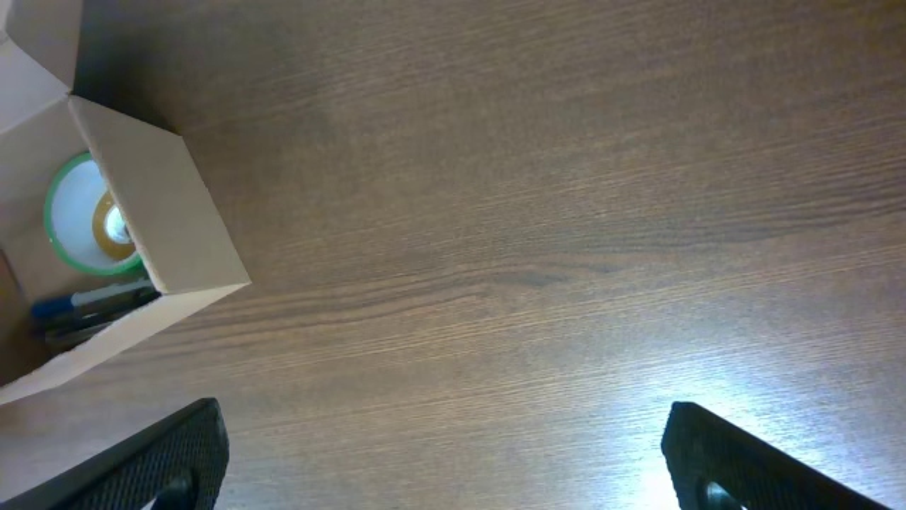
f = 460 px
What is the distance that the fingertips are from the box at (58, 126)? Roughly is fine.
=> 14 inches
